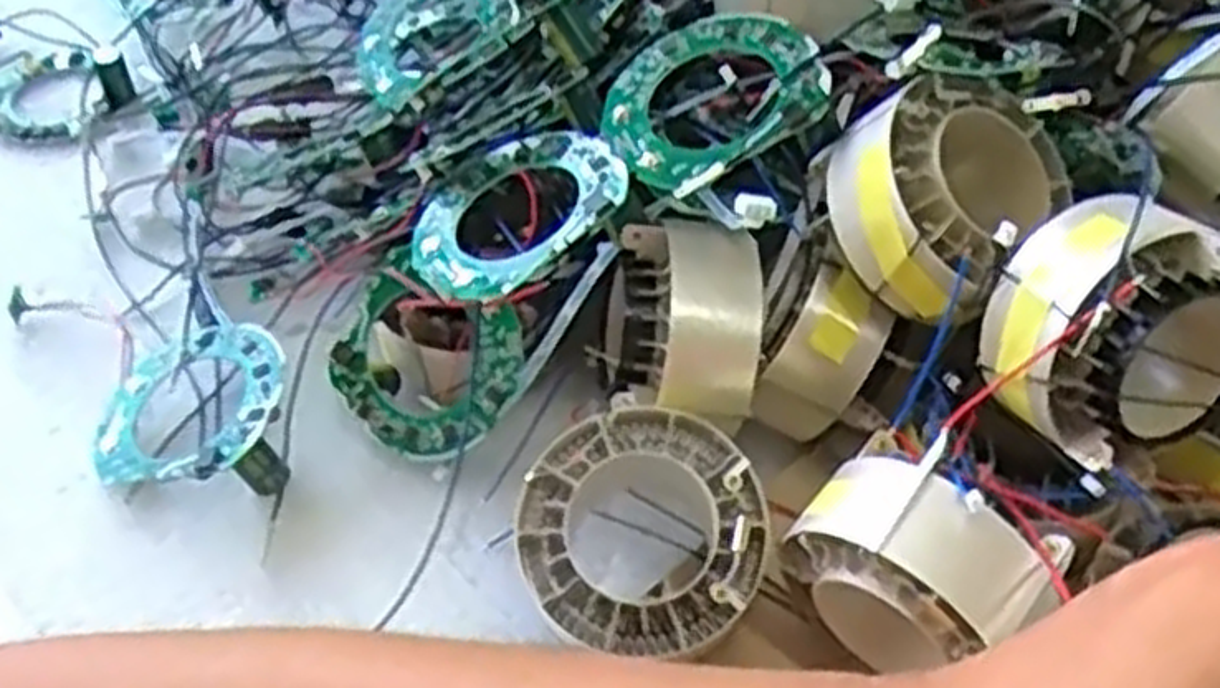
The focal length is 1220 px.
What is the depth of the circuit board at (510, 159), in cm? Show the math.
Edges: (427, 284), (601, 138)
Physical size: about 6.7 cm
Size in the image = sqrt((601 - 427)^2 + (284 - 138)^2) = 227 px
Depth = focal length * physical size / size in the image = 1220 * 6.7 / 227 = 36.0 cm
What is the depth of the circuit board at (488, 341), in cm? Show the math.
Edges: (505, 304), (412, 459)
Physical size: about 5.6 cm
Size in the image = sqrt((505 - 412)^2 + (459 - 304)^2) = 181 px
Depth = focal length * physical size / size in the image = 1220 * 5.6 / 181 = 37.7 cm
